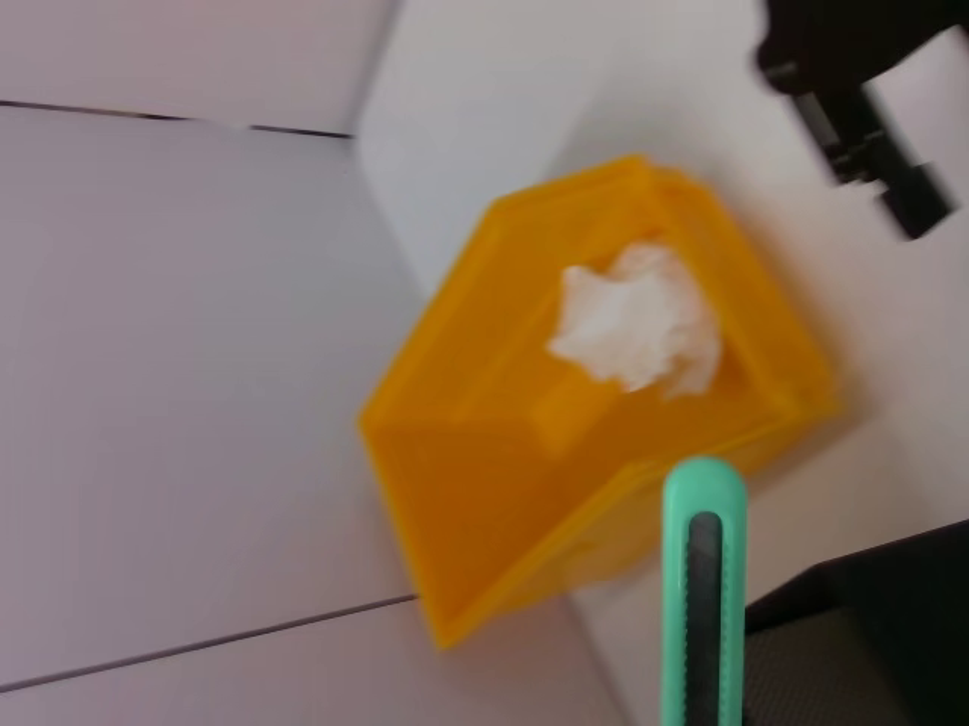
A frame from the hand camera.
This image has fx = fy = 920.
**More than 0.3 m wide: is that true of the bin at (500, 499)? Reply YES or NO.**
NO

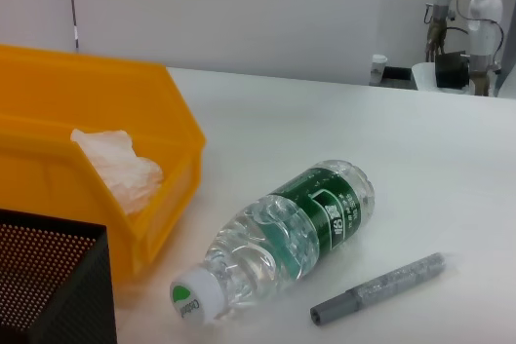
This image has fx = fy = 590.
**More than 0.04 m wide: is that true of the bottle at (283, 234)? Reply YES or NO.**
YES

